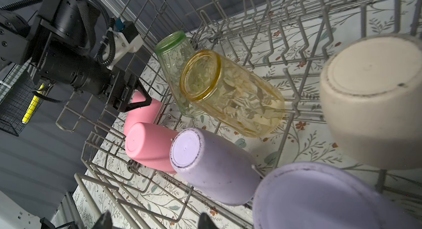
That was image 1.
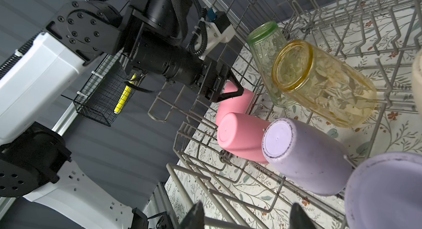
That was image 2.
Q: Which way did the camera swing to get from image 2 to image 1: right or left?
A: Right
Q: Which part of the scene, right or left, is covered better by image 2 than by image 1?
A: Left
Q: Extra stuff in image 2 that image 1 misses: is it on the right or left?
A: Left
